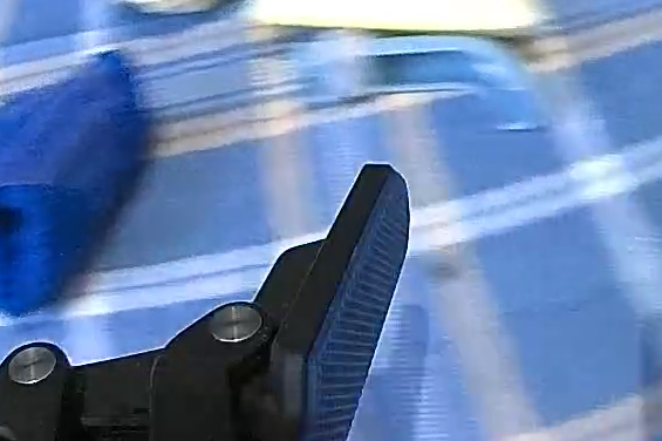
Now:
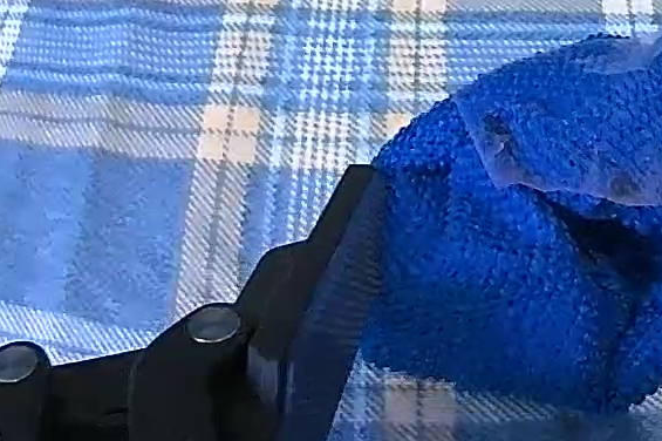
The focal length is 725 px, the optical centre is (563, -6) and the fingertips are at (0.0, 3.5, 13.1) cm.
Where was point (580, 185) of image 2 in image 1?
out of view
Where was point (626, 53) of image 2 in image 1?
[23, 102]
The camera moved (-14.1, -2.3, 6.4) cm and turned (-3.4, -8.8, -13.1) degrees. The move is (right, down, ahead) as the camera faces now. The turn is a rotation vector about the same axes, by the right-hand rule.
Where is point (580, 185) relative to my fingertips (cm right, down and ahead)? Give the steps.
In image 1: out of view, so can't triangulate
Estimated depth ~ 10.2 cm
Right of the camera = (x - centre x) * depth / focal length = (580 - 563) * 10.2 / 725 = 0.2 cm
Down from the camera = (y - centre y) * depth / focal length = (185 - (-6)) * 10.2 / 725 = 2.7 cm
From the fingertips = (right, down, depth) - fingertips = (0.2, 2.7, 10.2) - (0.0, 3.5, 13.1) = (0.2, -0.8, -2.9) cm
Between the fingers? maybe
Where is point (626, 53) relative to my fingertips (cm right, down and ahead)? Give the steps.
In image 1: (23, 102)
Lens distortion: too large to triangulate
Estimated depth ~ 12.4 cm
Right of the camera = (x - centre x) * depth / focal length = (626 - 563) * 12.4 / 725 = 1.1 cm
Down from the camera = (y - centre y) * depth / focal length = (53 - (-6)) * 12.4 / 725 = 1.0 cm
From the fingertips = (right, down, depth) - fingertips = (1.1, 1.0, 12.4) - (0.0, 3.5, 13.1) = (1.1, -2.5, -0.7) cm
Between the fingers? no
